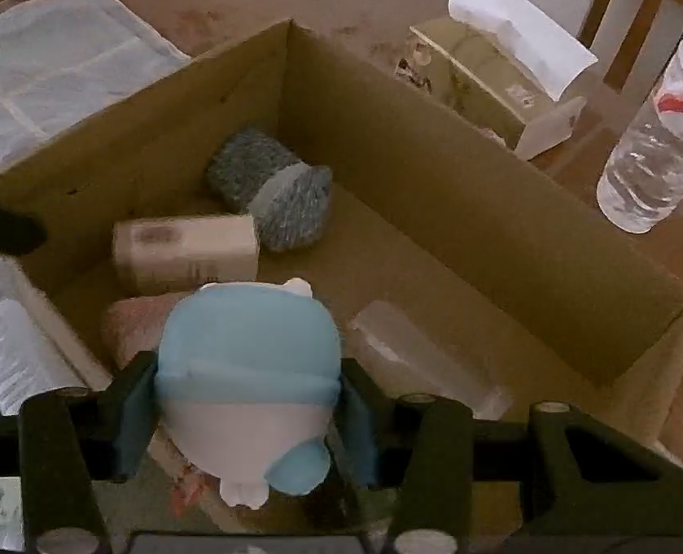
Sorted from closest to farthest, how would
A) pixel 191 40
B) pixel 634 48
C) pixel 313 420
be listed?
1. pixel 313 420
2. pixel 191 40
3. pixel 634 48

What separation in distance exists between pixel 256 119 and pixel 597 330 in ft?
0.805

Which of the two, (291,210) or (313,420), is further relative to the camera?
(291,210)

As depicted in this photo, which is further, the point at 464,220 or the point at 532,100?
the point at 532,100

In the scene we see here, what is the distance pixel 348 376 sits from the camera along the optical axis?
0.400ft

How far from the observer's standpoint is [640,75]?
0.944 m

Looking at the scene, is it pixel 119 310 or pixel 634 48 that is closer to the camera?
pixel 119 310

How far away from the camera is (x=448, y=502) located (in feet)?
0.226

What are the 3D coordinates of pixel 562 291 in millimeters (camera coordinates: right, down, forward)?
(124, 10, 325)

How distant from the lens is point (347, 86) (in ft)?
1.112

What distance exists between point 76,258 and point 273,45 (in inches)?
6.63

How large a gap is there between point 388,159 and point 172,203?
13.4cm

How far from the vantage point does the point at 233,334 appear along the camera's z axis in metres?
0.120

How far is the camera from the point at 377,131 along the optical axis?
346 millimetres

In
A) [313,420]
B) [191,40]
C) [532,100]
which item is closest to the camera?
[313,420]

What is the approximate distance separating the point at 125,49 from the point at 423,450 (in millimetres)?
471

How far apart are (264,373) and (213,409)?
0.012 metres

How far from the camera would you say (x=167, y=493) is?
274 millimetres

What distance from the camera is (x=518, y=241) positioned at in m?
0.326

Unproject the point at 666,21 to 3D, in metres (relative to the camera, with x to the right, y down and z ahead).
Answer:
(0.568, -0.409, 0.856)

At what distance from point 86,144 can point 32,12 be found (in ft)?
1.027

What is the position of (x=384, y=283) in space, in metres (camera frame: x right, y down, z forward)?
(0.026, 0.004, 0.365)

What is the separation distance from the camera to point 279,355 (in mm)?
120
